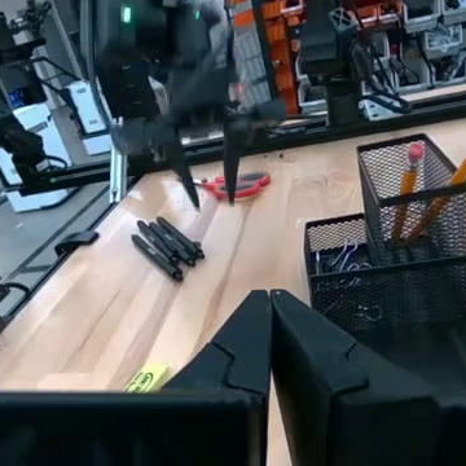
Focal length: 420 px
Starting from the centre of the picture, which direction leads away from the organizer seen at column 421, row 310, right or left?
Left.
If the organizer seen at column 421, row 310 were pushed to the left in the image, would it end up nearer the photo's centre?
Yes.
